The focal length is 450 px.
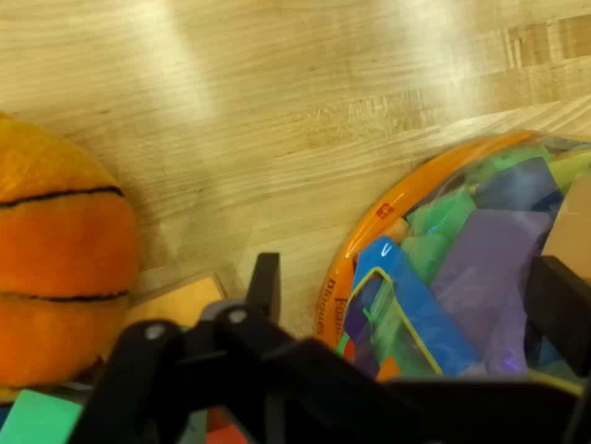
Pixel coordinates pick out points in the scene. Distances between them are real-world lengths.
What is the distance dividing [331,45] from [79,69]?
148 millimetres

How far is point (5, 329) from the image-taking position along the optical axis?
0.18 m

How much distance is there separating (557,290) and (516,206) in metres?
0.10

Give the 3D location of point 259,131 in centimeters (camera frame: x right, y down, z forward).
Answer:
(-2.2, -5.6, 28.3)

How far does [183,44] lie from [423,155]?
0.542 feet

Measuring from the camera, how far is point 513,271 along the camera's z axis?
0.19 metres

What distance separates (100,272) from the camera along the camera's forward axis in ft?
0.69

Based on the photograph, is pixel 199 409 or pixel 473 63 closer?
pixel 199 409

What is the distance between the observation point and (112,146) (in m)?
0.28

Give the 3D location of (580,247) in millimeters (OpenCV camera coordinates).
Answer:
(112, 10, 171)

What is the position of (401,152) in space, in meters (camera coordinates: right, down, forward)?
(0.070, -0.046, 0.296)

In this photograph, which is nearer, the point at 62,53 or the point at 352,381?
the point at 352,381

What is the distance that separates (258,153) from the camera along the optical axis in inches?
11.24

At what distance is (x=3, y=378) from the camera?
0.19m

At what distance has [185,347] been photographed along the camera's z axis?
4.33 inches

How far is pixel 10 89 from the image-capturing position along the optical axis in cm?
26.4

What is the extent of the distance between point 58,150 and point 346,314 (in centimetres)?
16.5

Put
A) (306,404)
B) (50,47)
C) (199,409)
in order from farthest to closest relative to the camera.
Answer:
(50,47)
(199,409)
(306,404)

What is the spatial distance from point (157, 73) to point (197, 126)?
0.04 meters

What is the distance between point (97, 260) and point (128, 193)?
79 millimetres

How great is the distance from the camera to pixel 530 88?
0.30m

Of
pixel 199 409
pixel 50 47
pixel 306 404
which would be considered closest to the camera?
pixel 306 404

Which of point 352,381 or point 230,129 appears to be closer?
point 352,381
